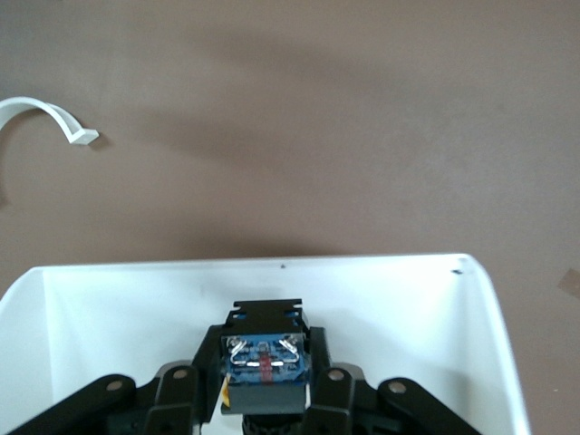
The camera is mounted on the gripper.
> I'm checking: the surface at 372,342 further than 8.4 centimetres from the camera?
Yes
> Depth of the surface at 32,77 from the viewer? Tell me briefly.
It's about 45.1 centimetres away.
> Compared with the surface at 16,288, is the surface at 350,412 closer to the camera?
Yes
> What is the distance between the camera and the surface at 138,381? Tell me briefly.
It's about 17.9 centimetres away.
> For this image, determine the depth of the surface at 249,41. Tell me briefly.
Roughly 40.3 centimetres from the viewpoint.
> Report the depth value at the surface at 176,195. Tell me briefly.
I'd estimate 42.9 centimetres.
